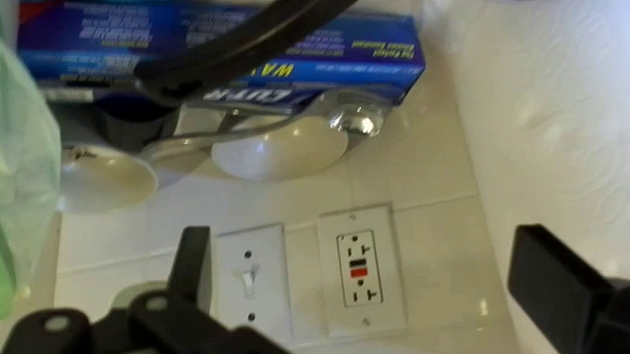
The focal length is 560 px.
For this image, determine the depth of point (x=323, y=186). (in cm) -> 55.1 centimeters
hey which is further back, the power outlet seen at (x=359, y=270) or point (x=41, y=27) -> the power outlet seen at (x=359, y=270)
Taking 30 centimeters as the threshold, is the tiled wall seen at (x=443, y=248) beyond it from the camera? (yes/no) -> yes
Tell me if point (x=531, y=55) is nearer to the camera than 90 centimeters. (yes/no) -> yes
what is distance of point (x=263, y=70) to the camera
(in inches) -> 16.3 inches
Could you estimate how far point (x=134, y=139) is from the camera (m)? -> 0.434 meters
